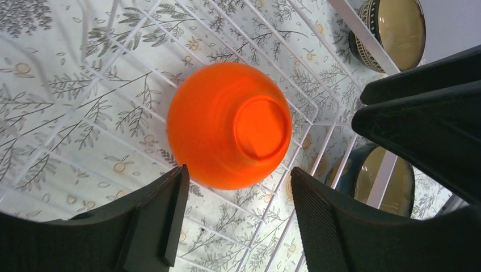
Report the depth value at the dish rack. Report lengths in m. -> It's roughly 0.180m from the lens.
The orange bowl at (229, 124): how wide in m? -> Probably around 0.096m.
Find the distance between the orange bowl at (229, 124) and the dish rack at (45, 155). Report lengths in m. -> It's about 0.140m.
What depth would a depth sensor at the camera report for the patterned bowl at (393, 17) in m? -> 0.331m from the camera.
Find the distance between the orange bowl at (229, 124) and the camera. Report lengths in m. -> Somewhere near 0.165m.
